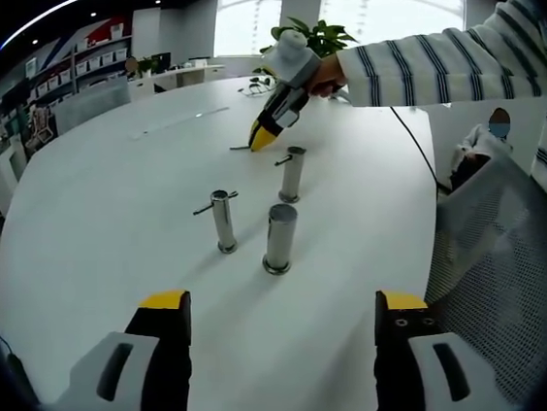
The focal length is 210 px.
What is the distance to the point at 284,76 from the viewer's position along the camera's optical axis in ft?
0.80

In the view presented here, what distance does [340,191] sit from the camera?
0.27 meters

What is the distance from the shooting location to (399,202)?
26.6 cm

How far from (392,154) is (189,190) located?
0.42 metres

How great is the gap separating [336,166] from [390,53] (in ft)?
0.68

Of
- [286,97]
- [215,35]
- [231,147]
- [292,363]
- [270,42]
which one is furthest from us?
[215,35]

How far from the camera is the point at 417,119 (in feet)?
2.87

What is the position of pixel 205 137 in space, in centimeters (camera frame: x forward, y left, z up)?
(37.9, 13.7, 13.5)

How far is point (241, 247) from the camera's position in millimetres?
194

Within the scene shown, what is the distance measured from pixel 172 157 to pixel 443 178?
2489mm

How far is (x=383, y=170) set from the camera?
335 millimetres

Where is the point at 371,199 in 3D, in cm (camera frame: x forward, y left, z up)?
(26.6, -13.8, 0.8)

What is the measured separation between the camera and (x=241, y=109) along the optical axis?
53.9cm

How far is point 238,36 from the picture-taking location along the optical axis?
2.68 metres

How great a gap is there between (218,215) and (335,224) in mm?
132

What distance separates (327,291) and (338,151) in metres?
0.29

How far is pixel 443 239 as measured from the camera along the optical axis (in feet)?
0.72

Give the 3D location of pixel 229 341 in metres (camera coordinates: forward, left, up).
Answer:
(0.126, 0.033, -0.100)

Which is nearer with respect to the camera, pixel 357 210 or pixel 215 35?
pixel 357 210

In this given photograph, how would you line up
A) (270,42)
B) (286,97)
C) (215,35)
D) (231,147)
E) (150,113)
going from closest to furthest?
(286,97), (231,147), (150,113), (270,42), (215,35)

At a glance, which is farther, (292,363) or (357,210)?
(357,210)

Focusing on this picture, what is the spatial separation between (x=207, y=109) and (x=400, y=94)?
1.659ft

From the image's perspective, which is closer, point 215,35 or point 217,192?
point 217,192
